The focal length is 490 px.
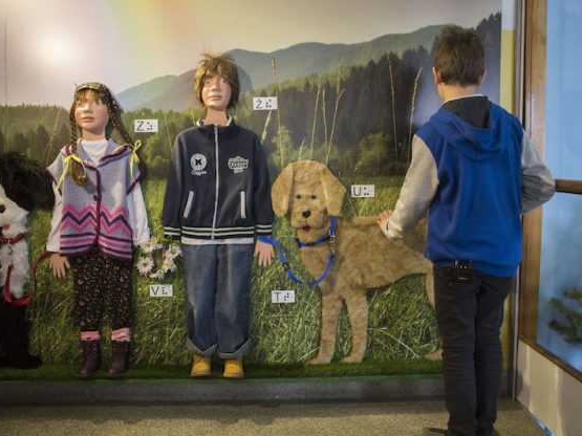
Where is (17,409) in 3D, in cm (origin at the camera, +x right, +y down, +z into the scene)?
(-139, 97, 246)

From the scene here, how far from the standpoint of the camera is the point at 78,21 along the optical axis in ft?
8.07

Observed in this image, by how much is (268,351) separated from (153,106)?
1393 millimetres

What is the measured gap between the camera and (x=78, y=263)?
2451 mm

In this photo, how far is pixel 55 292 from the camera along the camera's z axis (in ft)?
8.32

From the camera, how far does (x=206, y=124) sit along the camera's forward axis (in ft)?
7.97

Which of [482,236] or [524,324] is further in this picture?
[524,324]

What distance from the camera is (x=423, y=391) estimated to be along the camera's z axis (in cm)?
252

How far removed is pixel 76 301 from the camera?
247 centimetres

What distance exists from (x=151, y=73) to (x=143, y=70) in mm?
46

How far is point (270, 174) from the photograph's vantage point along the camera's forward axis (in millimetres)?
2494

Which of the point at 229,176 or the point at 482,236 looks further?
the point at 229,176

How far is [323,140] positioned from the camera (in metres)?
2.49

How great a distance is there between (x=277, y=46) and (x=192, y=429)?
1.89 metres

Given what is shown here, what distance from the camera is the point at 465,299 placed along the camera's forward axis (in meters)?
1.77

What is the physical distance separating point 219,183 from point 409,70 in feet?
3.64

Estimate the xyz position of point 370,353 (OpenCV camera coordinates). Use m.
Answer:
(0.41, 0.70, 2.55)

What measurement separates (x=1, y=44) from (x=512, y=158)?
2.46 metres

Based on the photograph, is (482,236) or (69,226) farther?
(69,226)

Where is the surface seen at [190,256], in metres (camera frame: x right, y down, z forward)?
(-0.50, 0.19, 2.41)

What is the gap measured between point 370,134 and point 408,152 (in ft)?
0.69
